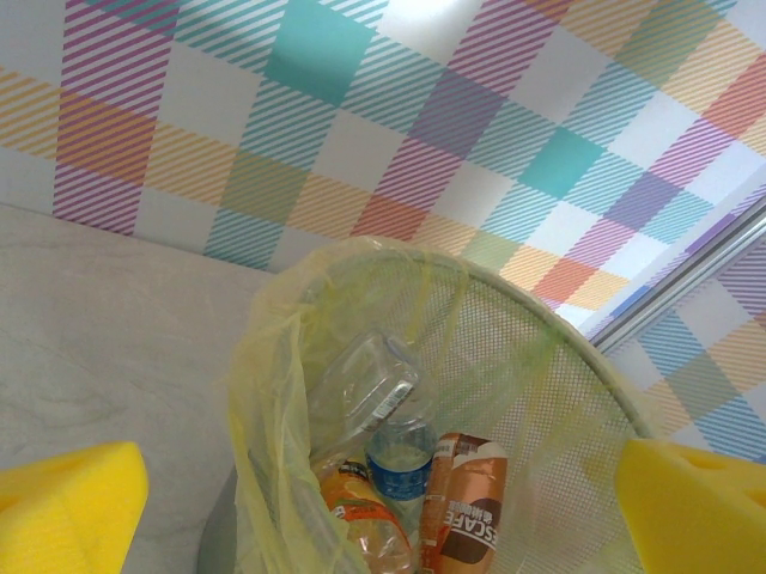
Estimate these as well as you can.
Input: How far to go forward till I'm level with the brown-labelled bottle?
Output: About 16.1cm.
Input: By how much, and which way, is the brown-labelled bottle off to the side of the gripper?
Output: For the brown-labelled bottle: 6.5cm right.
